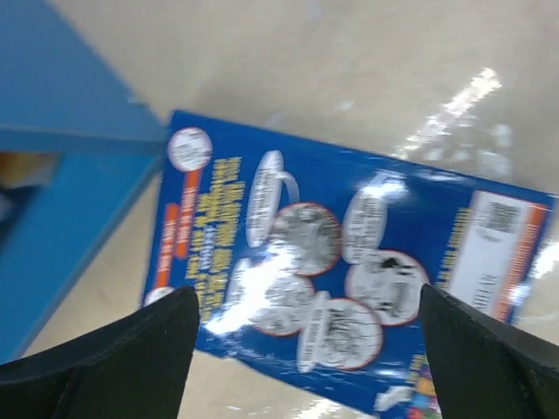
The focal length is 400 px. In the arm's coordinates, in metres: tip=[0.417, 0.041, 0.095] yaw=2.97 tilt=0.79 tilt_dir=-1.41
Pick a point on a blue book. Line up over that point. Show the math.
Blue book: at (334, 272)
Where the gripper would land: (343, 268)
Gap right in the image ≈ -0.005 m
Gap up in the image ≈ -0.003 m
Image right, in the arm's axes = (cos(yaw), sin(yaw)) = (cos(2.97), sin(2.97)) = (-0.985, 0.171)
Image up, in the arm's axes = (-sin(yaw), cos(yaw)) = (-0.171, -0.985)
Move = gap right · image right + gap up · image up = -0.005 · (-0.985, 0.171) + (-0.003) · (-0.171, -0.985) = (0.005, 0.002) m
Goal = tip + move = (0.417, 0.041) + (0.005, 0.002) = (0.422, 0.043) m
Distance to move = √(0.005² + 0.002²) = 0.005 m
Lined up already (within 0.02 m)? 0.005 < 0.02, so yes
